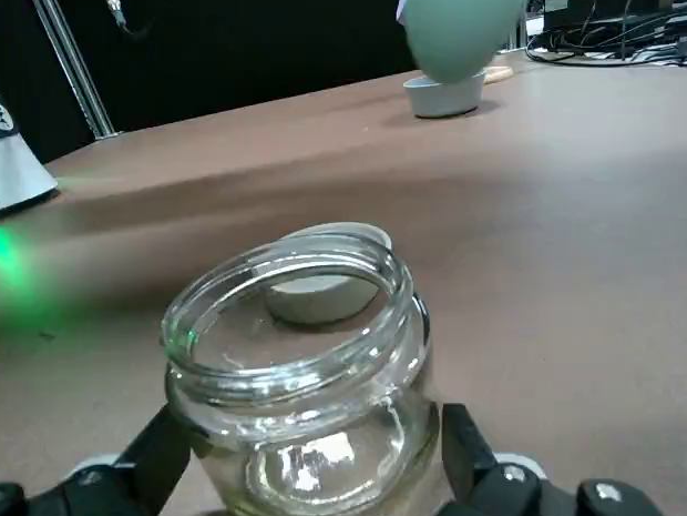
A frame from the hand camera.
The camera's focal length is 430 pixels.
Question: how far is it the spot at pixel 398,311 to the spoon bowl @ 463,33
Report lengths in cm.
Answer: 32.7

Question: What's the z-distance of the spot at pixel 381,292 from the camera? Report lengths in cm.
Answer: 22.7

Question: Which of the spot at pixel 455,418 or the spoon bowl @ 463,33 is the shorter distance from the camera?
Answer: spot at pixel 455,418

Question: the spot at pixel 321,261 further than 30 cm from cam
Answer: no

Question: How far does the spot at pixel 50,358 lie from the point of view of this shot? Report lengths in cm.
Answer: 25.0

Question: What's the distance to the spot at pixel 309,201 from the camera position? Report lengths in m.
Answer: 0.405

